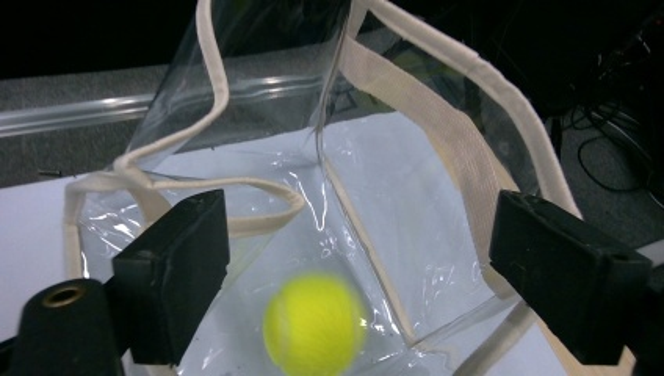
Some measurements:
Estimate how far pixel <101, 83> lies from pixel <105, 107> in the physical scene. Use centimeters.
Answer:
12.5 cm
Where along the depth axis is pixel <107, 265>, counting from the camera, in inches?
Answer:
11.1 in
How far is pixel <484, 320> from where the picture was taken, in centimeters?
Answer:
31.6 cm
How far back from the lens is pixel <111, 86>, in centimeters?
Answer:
116.0 cm
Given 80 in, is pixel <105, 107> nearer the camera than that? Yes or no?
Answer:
yes
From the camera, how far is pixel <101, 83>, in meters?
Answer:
1.159 m
